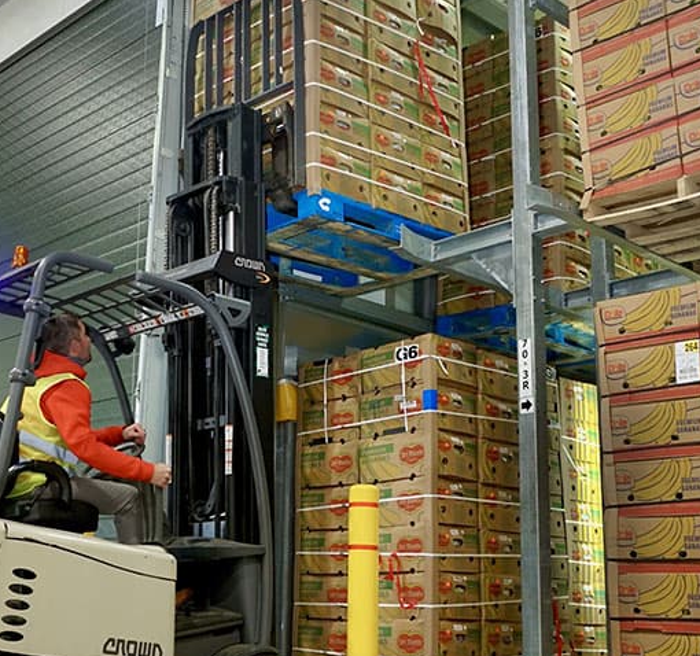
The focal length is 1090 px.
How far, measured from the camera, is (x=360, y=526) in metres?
4.91

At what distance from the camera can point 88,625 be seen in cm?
438

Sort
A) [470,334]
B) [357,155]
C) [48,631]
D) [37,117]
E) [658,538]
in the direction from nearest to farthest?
[48,631] < [658,538] < [357,155] < [470,334] < [37,117]

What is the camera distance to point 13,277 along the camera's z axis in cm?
494

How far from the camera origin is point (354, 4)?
7.10 metres

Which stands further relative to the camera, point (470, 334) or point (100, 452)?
point (470, 334)

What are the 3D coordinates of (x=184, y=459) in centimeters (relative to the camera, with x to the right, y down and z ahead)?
(-87, 69, 569)

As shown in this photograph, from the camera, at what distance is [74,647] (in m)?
4.33

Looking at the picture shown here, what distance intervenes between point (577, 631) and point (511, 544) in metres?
1.00

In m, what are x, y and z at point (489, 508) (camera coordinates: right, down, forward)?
(0.87, 1.13, 6.90)

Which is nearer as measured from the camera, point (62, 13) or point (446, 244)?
point (446, 244)

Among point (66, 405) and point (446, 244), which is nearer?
point (66, 405)

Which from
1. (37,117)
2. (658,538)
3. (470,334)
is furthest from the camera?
(37,117)

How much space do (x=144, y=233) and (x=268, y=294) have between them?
2.93 meters

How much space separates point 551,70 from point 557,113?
313 millimetres

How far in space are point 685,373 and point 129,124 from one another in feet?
16.7

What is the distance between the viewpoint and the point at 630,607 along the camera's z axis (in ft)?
18.3

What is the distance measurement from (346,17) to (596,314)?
250 cm

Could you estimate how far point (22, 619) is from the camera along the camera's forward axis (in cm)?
420

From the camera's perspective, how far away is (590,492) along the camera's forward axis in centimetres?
772

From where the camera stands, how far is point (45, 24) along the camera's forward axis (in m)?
10.4

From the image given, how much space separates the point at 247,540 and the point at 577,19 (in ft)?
11.1

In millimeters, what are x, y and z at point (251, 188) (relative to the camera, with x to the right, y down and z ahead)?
(-545, -772, 6051)
